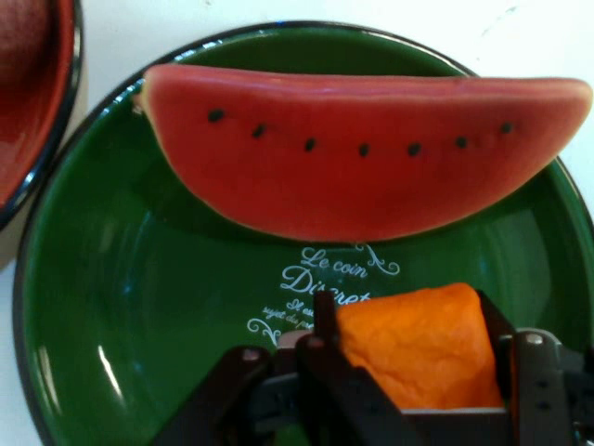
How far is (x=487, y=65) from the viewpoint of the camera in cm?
27.7

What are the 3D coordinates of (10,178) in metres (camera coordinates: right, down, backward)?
(-0.107, -0.016, -0.211)

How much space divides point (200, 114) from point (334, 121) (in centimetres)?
4.2

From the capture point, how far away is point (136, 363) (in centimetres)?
22.5

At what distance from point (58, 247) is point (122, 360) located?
0.051 metres

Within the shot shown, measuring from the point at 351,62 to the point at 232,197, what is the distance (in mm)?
83

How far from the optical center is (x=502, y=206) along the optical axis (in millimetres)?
248

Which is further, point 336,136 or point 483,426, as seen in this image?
point 336,136

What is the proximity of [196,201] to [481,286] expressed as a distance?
0.423 feet

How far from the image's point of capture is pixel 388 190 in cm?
20.8

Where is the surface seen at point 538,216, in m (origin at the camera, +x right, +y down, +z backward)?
(0.103, -0.003, -0.242)

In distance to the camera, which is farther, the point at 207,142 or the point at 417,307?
the point at 207,142

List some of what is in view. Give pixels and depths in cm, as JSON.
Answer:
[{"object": "watermelon slice", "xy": [357, 149], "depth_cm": 19.1}, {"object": "red plate", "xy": [41, 111], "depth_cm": 23.6}, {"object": "orange block", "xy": [418, 346], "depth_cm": 15.1}, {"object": "green plate", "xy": [121, 307], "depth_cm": 22.9}]

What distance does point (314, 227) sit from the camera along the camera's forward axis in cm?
22.5

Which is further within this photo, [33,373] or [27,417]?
[27,417]

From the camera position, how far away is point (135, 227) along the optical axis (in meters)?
0.237

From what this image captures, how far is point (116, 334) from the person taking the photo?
22.6 centimetres

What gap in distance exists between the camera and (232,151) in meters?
0.188
